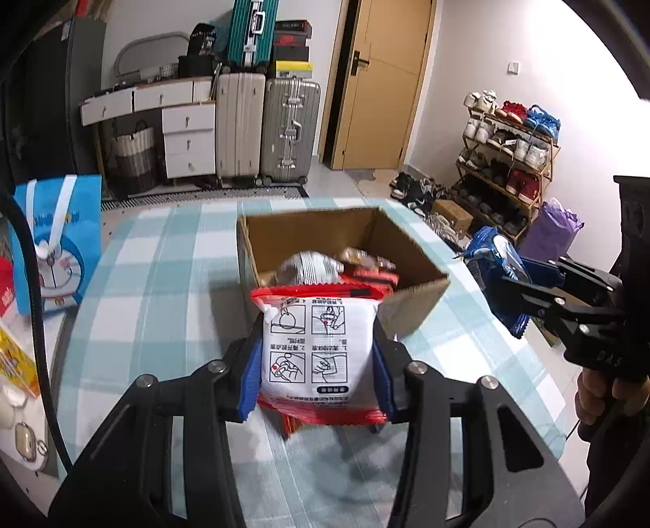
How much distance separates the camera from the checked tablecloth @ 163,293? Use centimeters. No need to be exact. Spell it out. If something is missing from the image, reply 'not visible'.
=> thirty-five centimetres
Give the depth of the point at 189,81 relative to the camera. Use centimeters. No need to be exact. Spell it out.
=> one hundred twenty-eight centimetres
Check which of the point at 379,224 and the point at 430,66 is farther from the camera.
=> the point at 430,66
